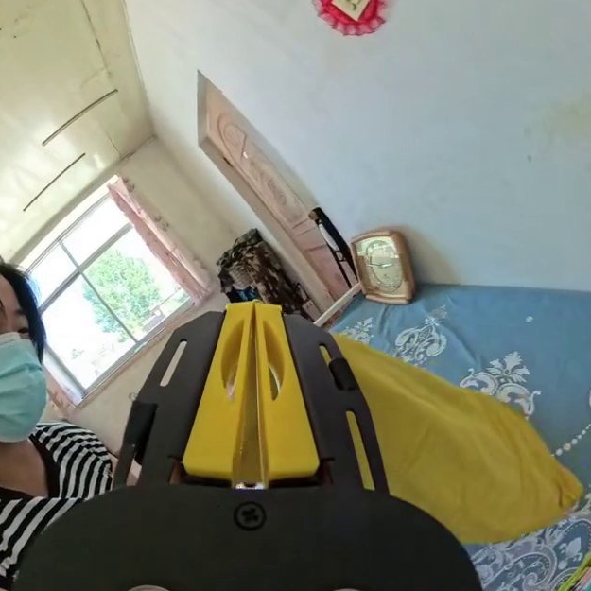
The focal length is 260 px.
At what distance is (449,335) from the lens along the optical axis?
0.65 metres

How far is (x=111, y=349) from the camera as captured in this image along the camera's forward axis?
114.25 inches

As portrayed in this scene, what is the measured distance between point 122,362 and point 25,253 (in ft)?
7.04

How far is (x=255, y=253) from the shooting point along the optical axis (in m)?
2.62

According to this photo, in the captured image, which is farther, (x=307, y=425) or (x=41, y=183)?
(x=41, y=183)

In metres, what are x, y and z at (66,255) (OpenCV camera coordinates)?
(-3.084, -0.603, 2.728)

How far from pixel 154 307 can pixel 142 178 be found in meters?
1.82

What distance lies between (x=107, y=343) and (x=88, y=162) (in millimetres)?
2433

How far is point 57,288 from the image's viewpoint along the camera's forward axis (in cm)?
264.8

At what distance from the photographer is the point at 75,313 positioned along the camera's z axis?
2.74m

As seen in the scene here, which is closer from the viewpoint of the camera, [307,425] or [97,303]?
[307,425]

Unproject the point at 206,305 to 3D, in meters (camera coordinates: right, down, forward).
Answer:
(-1.137, 0.127, 3.269)

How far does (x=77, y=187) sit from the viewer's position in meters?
2.62

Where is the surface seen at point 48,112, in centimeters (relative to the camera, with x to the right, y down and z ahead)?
(-221.3, -182.8, 143.0)

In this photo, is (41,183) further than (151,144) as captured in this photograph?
No

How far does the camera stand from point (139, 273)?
311.2cm

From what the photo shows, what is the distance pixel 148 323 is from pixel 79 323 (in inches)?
39.49

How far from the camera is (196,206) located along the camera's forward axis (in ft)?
10.74

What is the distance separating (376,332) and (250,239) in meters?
2.01

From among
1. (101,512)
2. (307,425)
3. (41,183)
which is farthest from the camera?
(41,183)

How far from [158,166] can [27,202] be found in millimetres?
1825

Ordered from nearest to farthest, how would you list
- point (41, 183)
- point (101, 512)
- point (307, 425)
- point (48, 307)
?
point (101, 512) → point (307, 425) → point (41, 183) → point (48, 307)

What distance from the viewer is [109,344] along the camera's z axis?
9.507 feet
